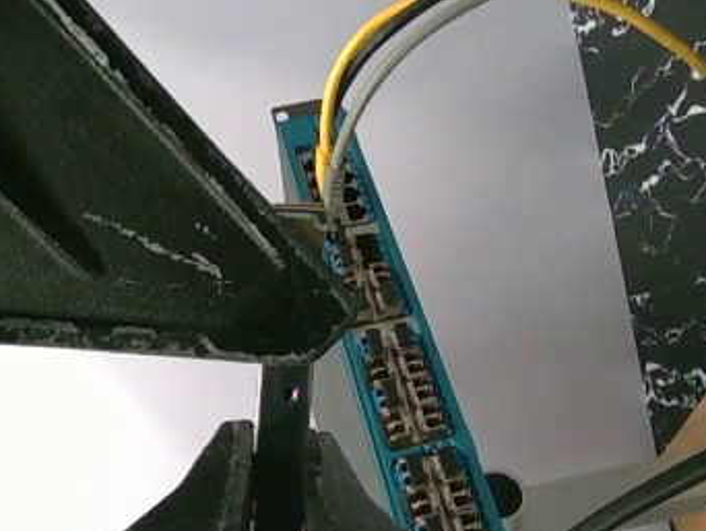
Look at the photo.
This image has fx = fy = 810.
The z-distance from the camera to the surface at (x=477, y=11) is 823 millimeters.
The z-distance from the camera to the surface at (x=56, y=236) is 107 millimeters.
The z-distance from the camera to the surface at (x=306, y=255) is 113 millimeters.
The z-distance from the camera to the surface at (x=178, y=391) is 731 millimeters.
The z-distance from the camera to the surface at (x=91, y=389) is 721 millimeters.
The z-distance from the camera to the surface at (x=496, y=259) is 788 millimeters.
